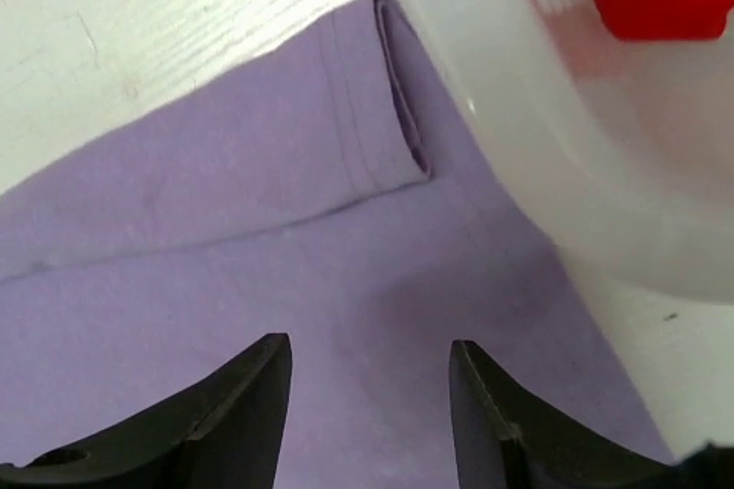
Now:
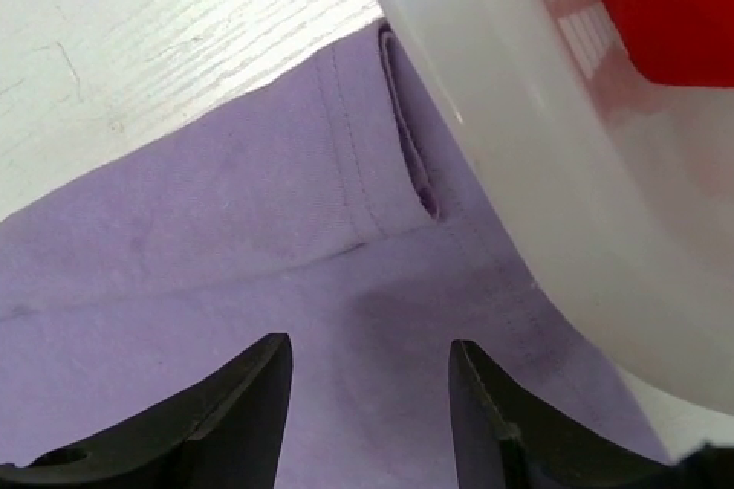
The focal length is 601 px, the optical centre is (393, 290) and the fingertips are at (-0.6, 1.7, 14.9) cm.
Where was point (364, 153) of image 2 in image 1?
[361, 112]
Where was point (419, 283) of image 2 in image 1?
[413, 240]
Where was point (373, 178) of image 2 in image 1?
[369, 135]
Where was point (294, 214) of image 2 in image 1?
[295, 171]
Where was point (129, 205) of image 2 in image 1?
[142, 164]
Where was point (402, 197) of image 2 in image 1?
[396, 153]
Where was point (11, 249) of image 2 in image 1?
[32, 207]
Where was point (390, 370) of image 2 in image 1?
[386, 323]
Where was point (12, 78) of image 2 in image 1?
[34, 46]
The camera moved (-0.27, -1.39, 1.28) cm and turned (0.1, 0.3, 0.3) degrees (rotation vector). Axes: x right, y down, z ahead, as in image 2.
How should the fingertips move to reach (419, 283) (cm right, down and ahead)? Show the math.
Same point in image 1: (413, 240)
Lens distortion: small
Without the rotation = (413, 240) rotated by (-0.1, -0.3, -0.3) degrees = (410, 241)
Parallax in y = 241 - 283 = -42 px
Pixels from centre = 241 - 290 = -49 px
Depth = (focal length * move down - pixels from centre * move ahead) / parallax = (601 * (-1.39) - (-49) * 1.28) / (-42) = (-835.39 - (-62.72)) / (-42) = -772.67 / (-42) = 18.4 cm
Right of the camera = (x - centre x) * depth / focal length = (419 - 393) * 18.4 / 601 = 0.8 cm
Down from the camera = (y - centre y) * depth / focal length = (283 - 290) * 18.4 / 601 = -0.2 cm
Offset = (right, down, depth) - fingertips = (0.8, -0.2, 18.4) - (-0.6, 1.7, 14.9) = (1.4, -1.9, 3.5) cm
If I closed now, would that point be between the fingertips? no
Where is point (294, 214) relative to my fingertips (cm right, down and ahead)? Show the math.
Same point in image 1: (295, 171)
Lens distortion: small
Without the rotation = (295, 171) rotated by (-0.1, -0.3, -0.3) degrees = (291, 173)
Parallax in y = 173 - 214 = -41 px
Pixels from centre = 173 - 290 = -117 px
Depth = (focal length * move down - pixels from centre * move ahead) / parallax = (601 * (-1.39) - (-117) * 1.28) / (-41) = (-835.39 - (-149.76)) / (-41) = -685.63 / (-41) = 16.7 cm
Right of the camera = (x - centre x) * depth / focal length = (294 - 393) * 16.7 / 601 = -2.8 cm
Down from the camera = (y - centre y) * depth / focal length = (214 - 290) * 16.7 / 601 = -2.1 cm
Offset = (right, down, depth) - fingertips = (-2.8, -2.1, 16.7) - (-0.6, 1.7, 14.9) = (-2.2, -3.8, 1.8) cm
If I closed now, would that point be between the fingertips? no
